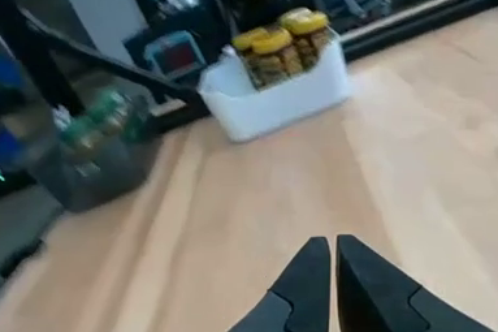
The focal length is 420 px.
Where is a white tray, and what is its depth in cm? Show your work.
Location: (254, 112)
Edge pixels: (210, 108), (343, 60)
Apparent span = √((343 − 210)² + (108 − 60)²) = 141 px
Actual span ≈ 18.4 cm
Depth = focal length × actual span / apparent span = 420 × 18.4 / 141 = 54.8 cm
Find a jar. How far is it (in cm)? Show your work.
Location: (277, 56)
Edge pixels: (267, 37), (283, 79)
Apparent span = √((283 − 267)² + (79 − 37)²) = 45 px
Actual span ≈ 5.6 cm
Depth = focal length × actual span / apparent span = 420 × 5.6 / 45 = 52.3 cm
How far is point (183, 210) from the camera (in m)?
0.47
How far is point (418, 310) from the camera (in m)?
0.07
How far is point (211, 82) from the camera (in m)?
0.63
